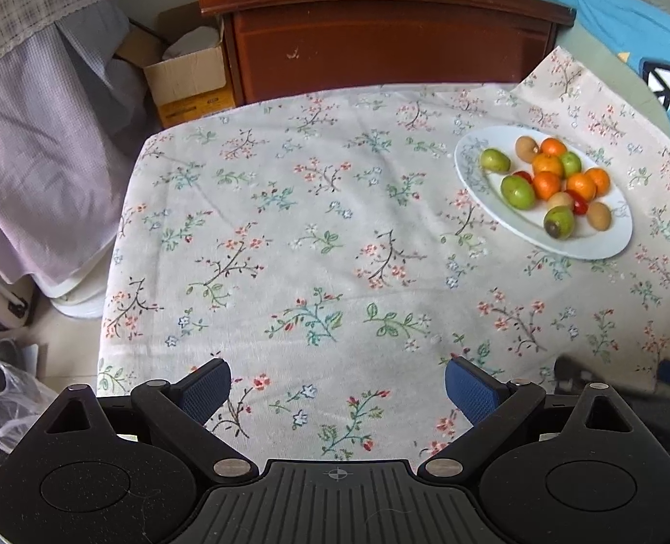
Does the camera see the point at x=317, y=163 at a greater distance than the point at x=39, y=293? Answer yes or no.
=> No
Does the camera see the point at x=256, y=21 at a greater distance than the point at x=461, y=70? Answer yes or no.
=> No
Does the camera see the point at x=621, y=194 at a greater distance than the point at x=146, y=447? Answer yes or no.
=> Yes
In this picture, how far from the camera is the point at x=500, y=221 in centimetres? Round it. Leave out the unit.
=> 28
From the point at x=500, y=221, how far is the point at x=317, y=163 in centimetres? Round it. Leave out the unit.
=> 18
